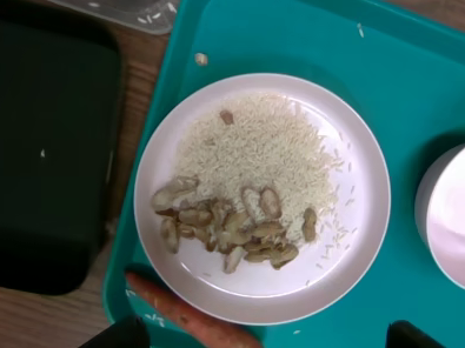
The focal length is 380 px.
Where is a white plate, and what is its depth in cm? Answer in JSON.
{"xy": [260, 295], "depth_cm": 30.9}
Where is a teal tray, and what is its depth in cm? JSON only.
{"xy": [438, 88], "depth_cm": 29.2}
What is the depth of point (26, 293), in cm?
30.1
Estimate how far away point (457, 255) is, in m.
0.303
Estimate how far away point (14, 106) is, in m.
0.272
